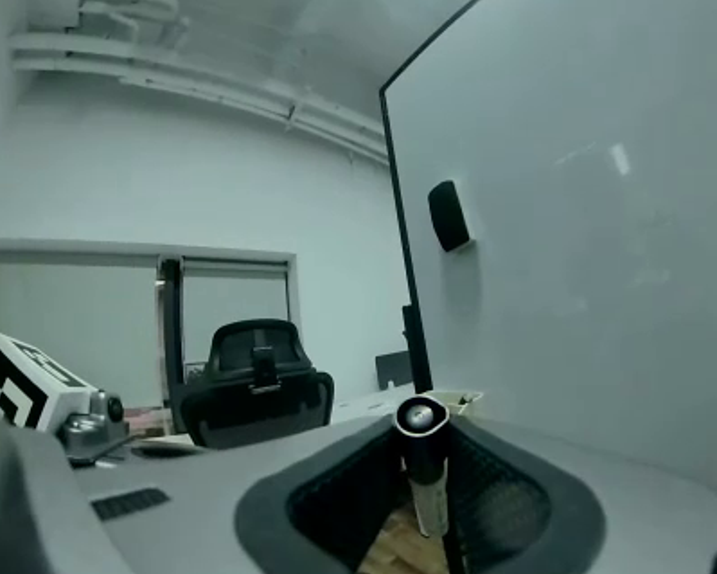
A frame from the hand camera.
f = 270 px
the marker at pixel 423,459-the point at 480,139 closer to camera: The marker at pixel 423,459.
distance from camera to the point at 324,240: 214.7 cm.
viewer distance to the point at 548,101: 26.7 cm.
the marker at pixel 423,459 to the point at 324,240 straight line: 211.9 cm.
the point at 342,342 distance to camera: 203.5 cm.
the point at 493,121 z distance from camera: 34.8 cm.
